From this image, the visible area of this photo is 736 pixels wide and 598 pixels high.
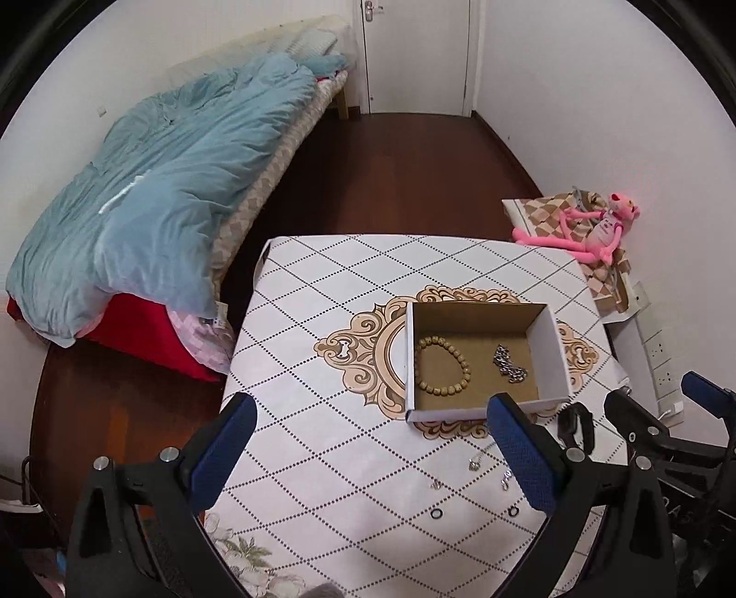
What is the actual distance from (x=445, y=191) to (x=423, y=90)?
126.6 cm

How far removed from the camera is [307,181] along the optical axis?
1345 mm

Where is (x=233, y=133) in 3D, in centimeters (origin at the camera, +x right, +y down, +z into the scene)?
(-34.0, -44.6, 54.0)

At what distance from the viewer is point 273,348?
0.36 m

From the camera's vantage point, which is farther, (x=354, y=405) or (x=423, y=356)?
(x=423, y=356)

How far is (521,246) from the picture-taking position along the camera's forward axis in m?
0.44

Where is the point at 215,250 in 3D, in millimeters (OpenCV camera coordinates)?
(-303, -121, 487)

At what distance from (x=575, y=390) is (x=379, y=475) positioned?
28.1cm

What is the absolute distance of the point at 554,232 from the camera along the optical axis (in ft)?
2.48

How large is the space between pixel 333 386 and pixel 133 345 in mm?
620

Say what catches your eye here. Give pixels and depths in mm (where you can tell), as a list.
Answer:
- blue duvet (175, 184): 367 mm
- heavy silver chain (509, 363)
- wooden bead bracelet (442, 366)
- black smartwatch (571, 425): 251 mm
- open cardboard box (547, 349): 290 mm

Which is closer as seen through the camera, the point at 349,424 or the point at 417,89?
the point at 349,424

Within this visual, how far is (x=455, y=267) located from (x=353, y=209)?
0.89m

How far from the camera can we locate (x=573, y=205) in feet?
2.51

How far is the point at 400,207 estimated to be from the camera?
1189mm

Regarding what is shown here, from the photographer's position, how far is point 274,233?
3.711 ft

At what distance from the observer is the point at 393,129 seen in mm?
1708

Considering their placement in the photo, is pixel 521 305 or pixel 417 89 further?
pixel 417 89
